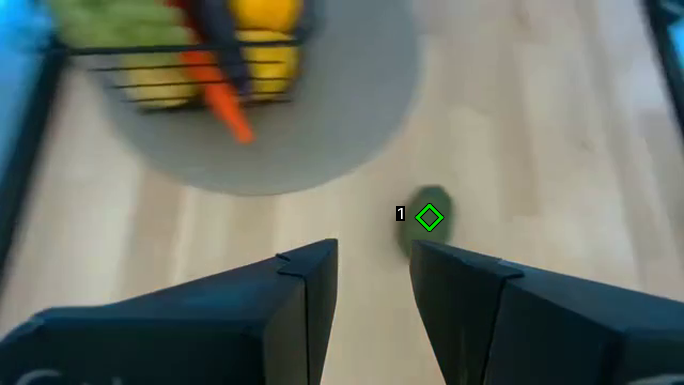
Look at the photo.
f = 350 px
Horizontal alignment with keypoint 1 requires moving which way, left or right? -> right
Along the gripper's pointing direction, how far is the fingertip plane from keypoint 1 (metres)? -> 0.202
